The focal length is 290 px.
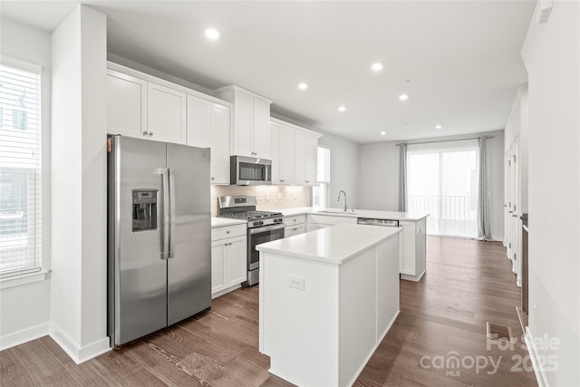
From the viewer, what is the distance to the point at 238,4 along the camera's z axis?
7.41 feet

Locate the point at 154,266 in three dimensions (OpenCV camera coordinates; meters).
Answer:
(-1.19, 0.64, 2.56)

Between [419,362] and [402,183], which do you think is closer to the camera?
[419,362]

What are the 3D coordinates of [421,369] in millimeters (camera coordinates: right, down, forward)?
(946, 1262, 2082)

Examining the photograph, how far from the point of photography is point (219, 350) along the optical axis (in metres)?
2.34

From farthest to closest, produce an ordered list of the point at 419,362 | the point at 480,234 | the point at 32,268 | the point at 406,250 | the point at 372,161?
the point at 372,161 > the point at 480,234 > the point at 406,250 > the point at 32,268 > the point at 419,362

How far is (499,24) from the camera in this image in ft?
8.21

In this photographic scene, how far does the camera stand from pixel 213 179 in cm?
376

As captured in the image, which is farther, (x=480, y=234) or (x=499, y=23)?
(x=480, y=234)

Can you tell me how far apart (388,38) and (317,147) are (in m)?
3.67

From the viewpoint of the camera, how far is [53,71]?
261 centimetres

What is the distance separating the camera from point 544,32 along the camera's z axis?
1.92 m

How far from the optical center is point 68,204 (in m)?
2.40

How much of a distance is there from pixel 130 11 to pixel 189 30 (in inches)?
18.5

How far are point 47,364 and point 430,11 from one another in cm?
402

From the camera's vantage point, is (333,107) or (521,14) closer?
(521,14)

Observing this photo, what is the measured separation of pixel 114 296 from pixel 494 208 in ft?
26.6

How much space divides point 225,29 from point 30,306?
3.00 meters

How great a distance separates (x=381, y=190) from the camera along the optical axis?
873 cm

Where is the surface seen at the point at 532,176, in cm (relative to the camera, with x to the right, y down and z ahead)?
(192, -14, 229)

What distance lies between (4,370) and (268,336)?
1924mm

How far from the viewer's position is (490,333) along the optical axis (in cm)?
259

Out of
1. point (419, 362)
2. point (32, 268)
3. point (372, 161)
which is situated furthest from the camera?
point (372, 161)
